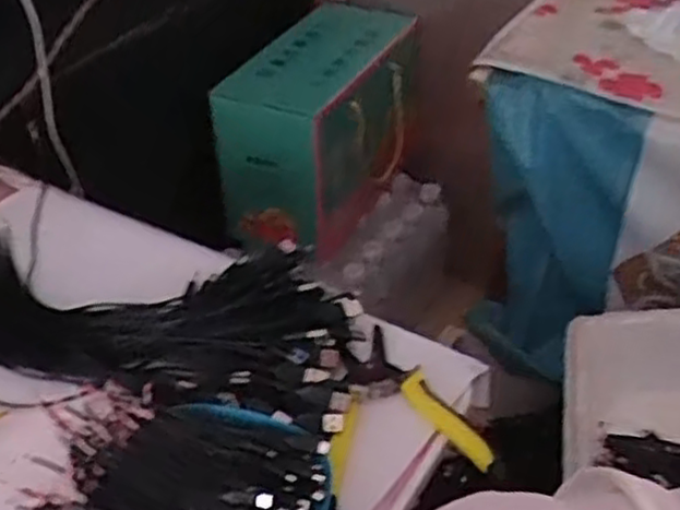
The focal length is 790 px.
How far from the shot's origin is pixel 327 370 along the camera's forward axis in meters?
0.561

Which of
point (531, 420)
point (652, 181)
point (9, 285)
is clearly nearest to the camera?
point (9, 285)

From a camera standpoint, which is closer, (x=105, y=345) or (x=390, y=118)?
(x=105, y=345)

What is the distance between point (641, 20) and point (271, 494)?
2.544 ft

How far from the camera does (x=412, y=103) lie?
125.5 centimetres

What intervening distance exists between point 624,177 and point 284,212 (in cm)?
44.8

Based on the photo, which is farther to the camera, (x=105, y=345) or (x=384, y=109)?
(x=384, y=109)

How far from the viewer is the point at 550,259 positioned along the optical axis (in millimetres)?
950

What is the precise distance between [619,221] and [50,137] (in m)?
0.640

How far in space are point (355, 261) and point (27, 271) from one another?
53.3cm

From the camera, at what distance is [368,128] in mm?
1113

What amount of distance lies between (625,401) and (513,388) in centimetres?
17.1

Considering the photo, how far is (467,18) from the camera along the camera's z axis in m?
1.223

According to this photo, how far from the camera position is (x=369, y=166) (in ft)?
3.743

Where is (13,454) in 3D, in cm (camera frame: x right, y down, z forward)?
(-21.0, 12.8, 49.2)

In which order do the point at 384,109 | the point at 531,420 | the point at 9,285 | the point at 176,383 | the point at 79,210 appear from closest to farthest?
1. the point at 176,383
2. the point at 9,285
3. the point at 79,210
4. the point at 531,420
5. the point at 384,109

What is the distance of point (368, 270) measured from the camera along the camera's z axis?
3.664 ft

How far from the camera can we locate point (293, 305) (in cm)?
57.8

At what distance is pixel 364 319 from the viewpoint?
598mm

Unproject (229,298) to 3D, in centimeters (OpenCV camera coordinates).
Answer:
(-8.3, 3.3, 59.3)

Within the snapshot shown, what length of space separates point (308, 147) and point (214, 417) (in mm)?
560

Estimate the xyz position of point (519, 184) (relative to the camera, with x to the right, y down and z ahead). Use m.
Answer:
(0.200, -0.079, 0.909)

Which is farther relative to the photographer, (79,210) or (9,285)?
(79,210)
